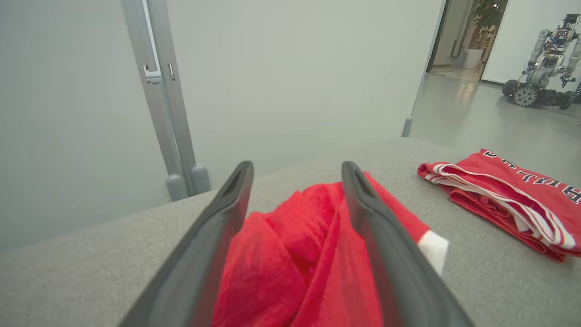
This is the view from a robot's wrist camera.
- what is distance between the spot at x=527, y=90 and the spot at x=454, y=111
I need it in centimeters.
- 89.4 centimeters
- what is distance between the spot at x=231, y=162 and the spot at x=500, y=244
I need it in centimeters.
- 58.8 centimeters
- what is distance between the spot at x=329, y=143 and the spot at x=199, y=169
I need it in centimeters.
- 46.6 centimeters
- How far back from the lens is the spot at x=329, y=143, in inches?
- 32.8 inches
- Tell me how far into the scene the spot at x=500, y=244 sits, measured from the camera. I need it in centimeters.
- 23.7 centimeters
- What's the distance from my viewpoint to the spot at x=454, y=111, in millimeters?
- 2219 millimeters
